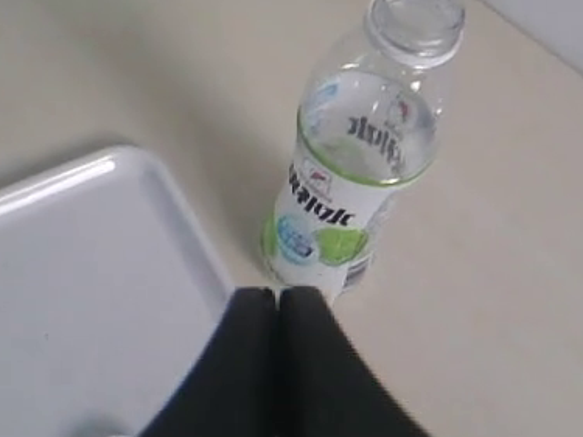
<question>I want to know how far the point at (369, 179) is from the camera. I need it in inches.</question>
<answer>14.2 in.</answer>
<question>I want to know how far the point at (164, 179) is from the camera. I need it in inches.</question>
<answer>20.1 in.</answer>
<question>I want to know how far the point at (78, 305) is from the camera. I need it in inches.</question>
<answer>18.2 in.</answer>
<question>I want to know how far the point at (25, 115) is from the camera. I need it in inches.</question>
<answer>20.6 in.</answer>
<question>I want to know how far the point at (493, 226) is from the camera. I need it in inches.</question>
<answer>21.2 in.</answer>
<question>I want to know how far the point at (524, 347) is from the camera. I need it in inches.</question>
<answer>19.5 in.</answer>
<question>What depth would a depth sensor at the camera report for the point at (314, 361)? I need it in inches.</question>
<answer>3.7 in.</answer>
<question>I need the actual distance from the point at (493, 226) to the point at (78, 305), not the on-screen one. I need it in inches.</question>
<answer>11.0 in.</answer>
